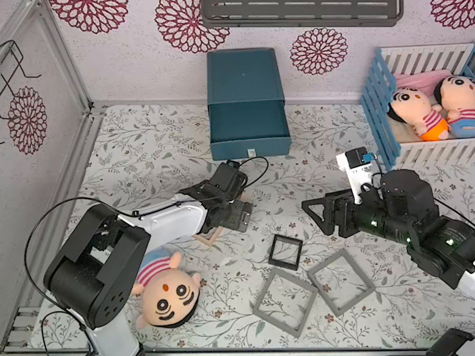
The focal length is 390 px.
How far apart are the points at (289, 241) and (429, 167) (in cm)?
46.3
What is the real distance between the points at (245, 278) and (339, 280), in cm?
21.4
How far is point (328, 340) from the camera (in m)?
0.81
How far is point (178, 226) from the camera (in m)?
0.61
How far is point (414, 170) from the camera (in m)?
0.57
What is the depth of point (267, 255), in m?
0.92
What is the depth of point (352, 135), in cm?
116.9
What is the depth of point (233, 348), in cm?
79.9
